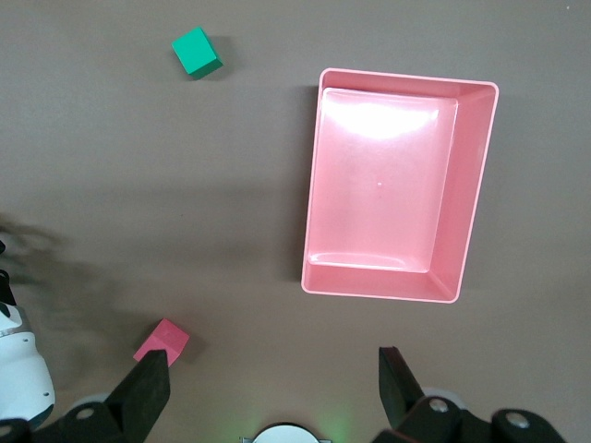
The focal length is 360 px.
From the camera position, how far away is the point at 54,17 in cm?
54.3

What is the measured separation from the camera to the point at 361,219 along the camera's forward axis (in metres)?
0.62

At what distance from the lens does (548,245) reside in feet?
2.04

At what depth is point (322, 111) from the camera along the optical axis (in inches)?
22.55

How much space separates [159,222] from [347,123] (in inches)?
14.27

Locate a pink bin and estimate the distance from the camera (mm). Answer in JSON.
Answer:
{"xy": [383, 189], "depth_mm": 604}

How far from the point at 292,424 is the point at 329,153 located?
543mm

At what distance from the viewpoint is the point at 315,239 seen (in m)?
0.63

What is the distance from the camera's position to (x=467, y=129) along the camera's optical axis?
541mm

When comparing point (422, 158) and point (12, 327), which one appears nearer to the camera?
point (12, 327)

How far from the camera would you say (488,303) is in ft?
2.14

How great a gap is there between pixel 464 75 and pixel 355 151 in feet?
0.68

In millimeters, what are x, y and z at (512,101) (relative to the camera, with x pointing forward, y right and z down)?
(566, 343, -195)

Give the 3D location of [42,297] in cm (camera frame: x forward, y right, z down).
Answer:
(65.8, -47.4, 13.9)

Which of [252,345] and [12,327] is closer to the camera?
[12,327]

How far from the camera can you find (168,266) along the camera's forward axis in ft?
2.10

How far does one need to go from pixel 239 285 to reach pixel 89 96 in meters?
0.40

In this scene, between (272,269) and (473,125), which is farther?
(272,269)
